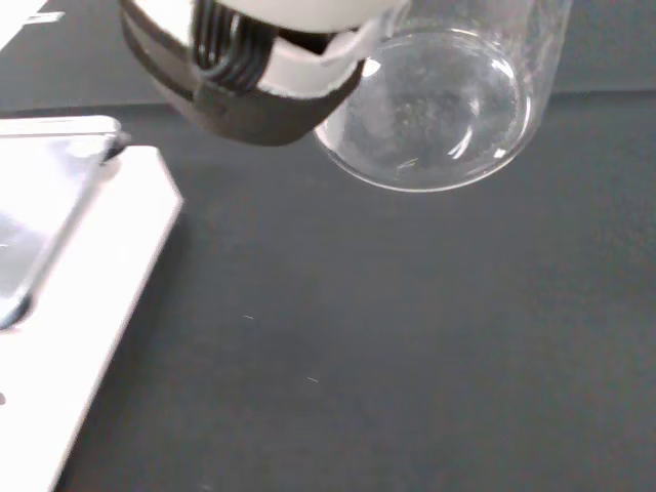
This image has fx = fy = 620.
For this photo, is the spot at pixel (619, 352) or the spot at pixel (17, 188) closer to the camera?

The spot at pixel (619, 352)

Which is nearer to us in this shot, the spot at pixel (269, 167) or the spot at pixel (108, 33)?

The spot at pixel (269, 167)

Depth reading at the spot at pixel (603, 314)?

33.5 centimetres

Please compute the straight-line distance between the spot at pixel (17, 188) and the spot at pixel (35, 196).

1.7 centimetres

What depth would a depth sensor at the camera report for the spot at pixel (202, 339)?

35.4 centimetres

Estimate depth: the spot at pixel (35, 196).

36.0 centimetres

